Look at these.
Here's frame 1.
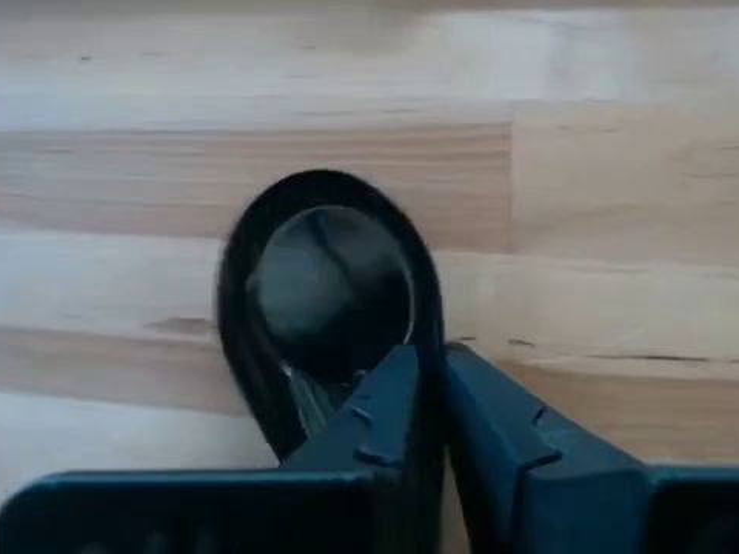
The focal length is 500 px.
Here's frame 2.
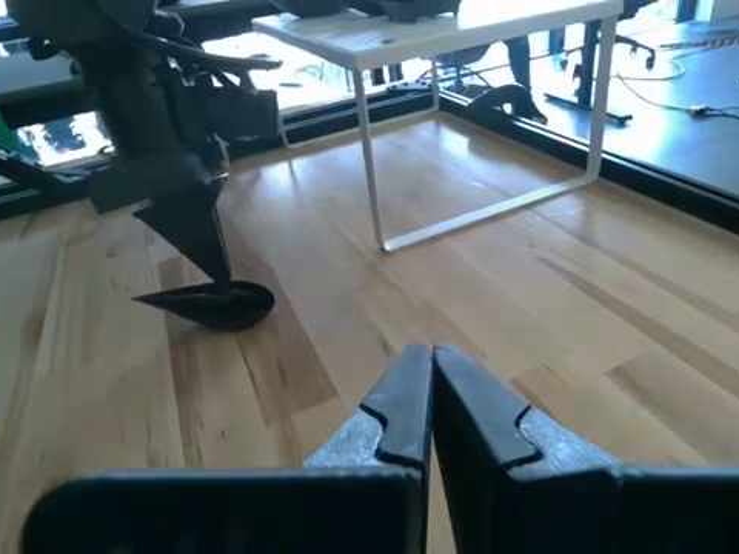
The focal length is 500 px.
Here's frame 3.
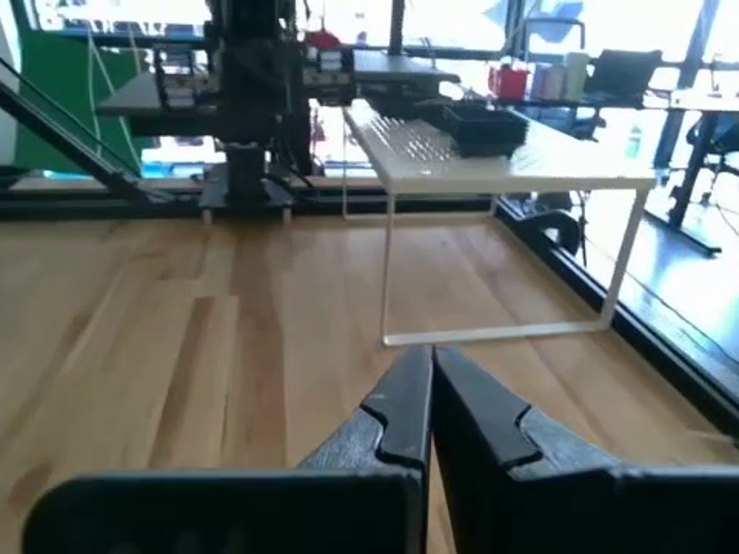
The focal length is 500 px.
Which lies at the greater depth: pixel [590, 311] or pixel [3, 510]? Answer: pixel [590, 311]
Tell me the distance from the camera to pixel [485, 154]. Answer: about 442 mm
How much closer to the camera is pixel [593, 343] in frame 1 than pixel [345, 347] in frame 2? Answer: 208 mm
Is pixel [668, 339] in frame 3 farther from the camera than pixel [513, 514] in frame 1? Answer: yes
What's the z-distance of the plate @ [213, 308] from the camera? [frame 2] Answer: about 352 mm
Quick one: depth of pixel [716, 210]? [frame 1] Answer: about 119 mm
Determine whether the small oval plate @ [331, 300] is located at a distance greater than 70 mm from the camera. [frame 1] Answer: yes
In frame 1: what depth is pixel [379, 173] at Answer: about 135 mm
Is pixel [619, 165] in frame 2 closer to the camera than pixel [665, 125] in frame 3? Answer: yes
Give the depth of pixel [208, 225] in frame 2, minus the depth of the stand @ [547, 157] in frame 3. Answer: -103 mm
